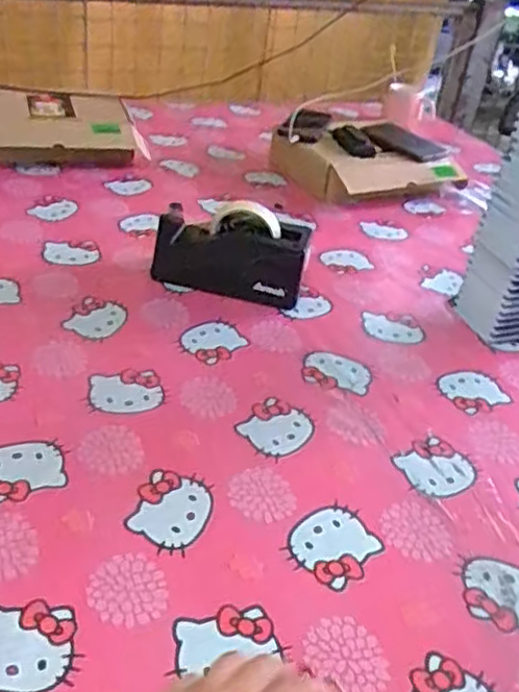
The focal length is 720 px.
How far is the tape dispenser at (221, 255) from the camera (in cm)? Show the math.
Edges: (155, 240), (303, 270)
Actual span ≈ 19.9 cm
Apparent span = √((303 − 155)² + (270 − 240)²) = 151 px
Depth = focal length × actual span / apparent span = 720 × 19.9 / 151 = 94.9 cm
